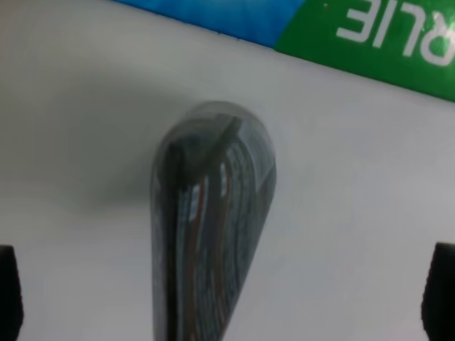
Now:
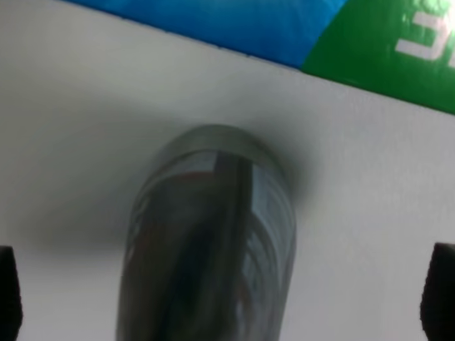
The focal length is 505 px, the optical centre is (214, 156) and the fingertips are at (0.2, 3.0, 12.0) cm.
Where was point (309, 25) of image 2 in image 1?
[279, 18]
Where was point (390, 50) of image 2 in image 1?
[333, 35]
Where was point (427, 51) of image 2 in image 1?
[358, 36]
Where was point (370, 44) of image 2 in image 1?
[320, 31]
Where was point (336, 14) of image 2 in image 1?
[297, 10]
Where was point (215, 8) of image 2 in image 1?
[217, 8]
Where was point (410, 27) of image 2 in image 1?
[346, 19]
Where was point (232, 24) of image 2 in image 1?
[227, 18]
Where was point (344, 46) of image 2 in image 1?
[303, 32]
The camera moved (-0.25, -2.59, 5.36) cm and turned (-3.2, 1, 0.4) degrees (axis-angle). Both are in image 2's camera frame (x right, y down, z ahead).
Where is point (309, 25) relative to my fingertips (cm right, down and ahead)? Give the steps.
Match in image 1: (279, 18)
Lens distortion: small
Without the rotation = (279, 18) rotated by (3.2, -1, -0.4) degrees = (270, -13)
Shift in x = 270 - 309 = -39 px
Pixels from centre = 270 - 214 = 56 px
Depth = (focal length × move right - pixels from centre × move ahead) / shift = (505 × (-0.25) - 56 × 5.36) / (-39) = (-126.25 - 300.16) / (-39) = -426.41 / (-39) = 10.9 cm
Right of the camera = (x - centre x) × depth / focal length = (309 - 214) × 10.9 / 505 = 2.1 cm
Down from the camera = (y - centre y) × depth / focal length = (25 - 156) × 10.9 / 505 = -2.8 cm
From the fingertips = (right, down, depth) - fingertips = (2.1, -2.8, 10.9) - (0.2, 3.0, 12.0) = (1.9, -5.8, -1.1) cm
Would the fingertips close on that exact spot? no
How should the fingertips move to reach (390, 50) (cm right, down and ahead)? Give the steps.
Match in image 1: (333, 35)
Lens distortion: small
Without the rotation = (333, 35) rotated by (3.2, -1, -0.4) degrees = (325, 4)
Shift in x = 325 - 390 = -65 px
Pixels from centre = 325 - 214 = 111 px
Depth = (focal length × move right - pixels from centre × move ahead) / shift = (505 × (-0.25) - 111 × 5.36) / (-65) = (-126.25 - 594.96) / (-65) = -721.21 / (-65) = 11.1 cm
Right of the camera = (x - centre x) × depth / focal length = (390 - 214) × 11.1 / 505 = 3.9 cm
Down from the camera = (y - centre y) × depth / focal length = (50 - 156) × 11.1 / 505 = -2.3 cm
From the fingertips = (right, down, depth) - fingertips = (3.9, -2.3, 11.1) - (0.2, 3.0, 12.0) = (3.7, -5.3, -0.9) cm
Would the fingertips close on that exact spot? no
